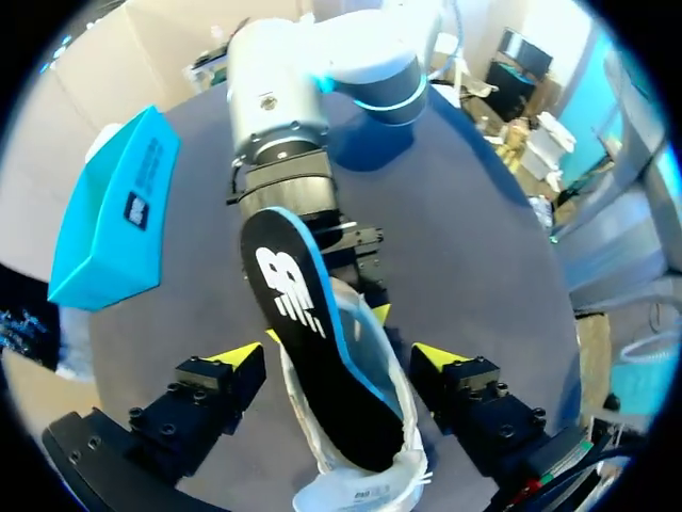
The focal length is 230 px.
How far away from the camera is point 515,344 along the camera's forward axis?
0.219 meters

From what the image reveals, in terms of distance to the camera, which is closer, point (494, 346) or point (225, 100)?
point (494, 346)

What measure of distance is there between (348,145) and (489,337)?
0.350 m

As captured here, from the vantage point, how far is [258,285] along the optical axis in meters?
0.132

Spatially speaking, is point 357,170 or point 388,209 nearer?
point 388,209

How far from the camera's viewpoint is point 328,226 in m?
0.187

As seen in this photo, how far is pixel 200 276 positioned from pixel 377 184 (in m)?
0.284

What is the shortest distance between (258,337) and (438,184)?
326 millimetres

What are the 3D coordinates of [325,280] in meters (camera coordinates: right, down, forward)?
(-0.007, 0.009, 0.112)

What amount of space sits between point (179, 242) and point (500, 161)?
0.586m

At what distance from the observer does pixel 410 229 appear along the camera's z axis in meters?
0.279

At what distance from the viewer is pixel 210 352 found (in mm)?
240

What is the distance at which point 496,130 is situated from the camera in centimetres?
140.0

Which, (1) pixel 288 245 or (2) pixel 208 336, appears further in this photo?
(2) pixel 208 336

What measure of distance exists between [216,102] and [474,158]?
638mm

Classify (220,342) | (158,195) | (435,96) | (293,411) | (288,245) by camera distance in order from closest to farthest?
1. (288,245)
2. (293,411)
3. (220,342)
4. (158,195)
5. (435,96)

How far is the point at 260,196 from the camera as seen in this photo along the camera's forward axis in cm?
14.1

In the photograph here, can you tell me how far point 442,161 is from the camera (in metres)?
0.317

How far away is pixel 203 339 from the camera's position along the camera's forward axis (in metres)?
0.246

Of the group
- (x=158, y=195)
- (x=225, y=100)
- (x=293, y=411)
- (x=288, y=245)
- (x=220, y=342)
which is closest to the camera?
(x=288, y=245)

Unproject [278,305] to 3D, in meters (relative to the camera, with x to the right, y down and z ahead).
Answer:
(-0.037, 0.027, 0.132)

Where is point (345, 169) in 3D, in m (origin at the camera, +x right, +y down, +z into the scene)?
(0.010, -0.137, 0.316)

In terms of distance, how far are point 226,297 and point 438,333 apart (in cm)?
26.6
